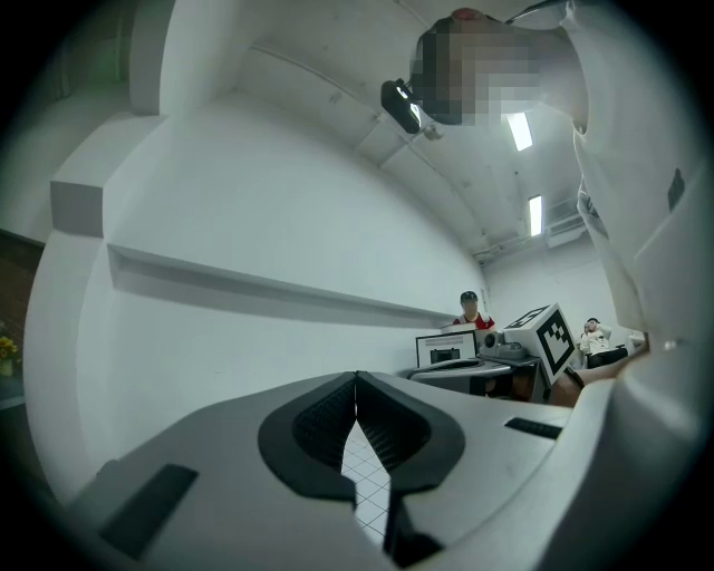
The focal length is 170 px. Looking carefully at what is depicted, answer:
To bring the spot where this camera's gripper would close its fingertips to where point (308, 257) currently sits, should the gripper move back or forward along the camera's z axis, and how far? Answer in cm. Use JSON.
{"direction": "forward", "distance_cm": 76.1}

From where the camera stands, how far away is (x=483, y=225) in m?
2.822

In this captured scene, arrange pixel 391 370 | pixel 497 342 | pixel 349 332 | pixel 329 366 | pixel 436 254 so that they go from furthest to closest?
1. pixel 436 254
2. pixel 391 370
3. pixel 349 332
4. pixel 329 366
5. pixel 497 342

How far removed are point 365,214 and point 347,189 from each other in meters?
0.261

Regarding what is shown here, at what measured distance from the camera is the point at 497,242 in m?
3.230

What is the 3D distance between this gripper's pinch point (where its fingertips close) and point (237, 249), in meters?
0.797

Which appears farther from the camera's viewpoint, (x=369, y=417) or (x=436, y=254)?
(x=436, y=254)

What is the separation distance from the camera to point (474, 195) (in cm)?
223.4

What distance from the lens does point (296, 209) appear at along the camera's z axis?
0.902 m

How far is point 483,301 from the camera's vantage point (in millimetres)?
3252

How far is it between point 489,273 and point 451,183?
294.8 cm

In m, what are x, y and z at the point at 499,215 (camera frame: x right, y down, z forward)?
(2.706, -1.362, 2.525)

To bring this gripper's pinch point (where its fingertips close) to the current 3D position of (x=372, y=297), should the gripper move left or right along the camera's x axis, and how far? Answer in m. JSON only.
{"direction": "right", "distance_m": 0.084}

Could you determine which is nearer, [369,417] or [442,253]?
[369,417]

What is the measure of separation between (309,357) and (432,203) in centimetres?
263.0

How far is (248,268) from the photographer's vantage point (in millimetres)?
662

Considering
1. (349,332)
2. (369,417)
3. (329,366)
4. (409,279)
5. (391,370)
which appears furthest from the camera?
(409,279)

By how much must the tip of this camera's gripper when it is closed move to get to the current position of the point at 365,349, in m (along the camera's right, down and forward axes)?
(0.044, 0.386, 1.021)

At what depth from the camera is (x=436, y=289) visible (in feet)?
5.700

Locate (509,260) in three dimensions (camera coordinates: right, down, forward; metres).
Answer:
(3.851, -0.672, 3.412)

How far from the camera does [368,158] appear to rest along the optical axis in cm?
165.4

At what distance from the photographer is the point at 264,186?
2.632 ft

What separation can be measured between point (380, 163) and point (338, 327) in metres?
1.861

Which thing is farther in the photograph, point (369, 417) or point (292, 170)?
point (292, 170)

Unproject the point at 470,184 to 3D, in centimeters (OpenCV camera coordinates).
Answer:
(172.2, -157.1, 206.8)

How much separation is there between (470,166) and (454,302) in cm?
192.9

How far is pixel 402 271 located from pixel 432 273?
588 mm
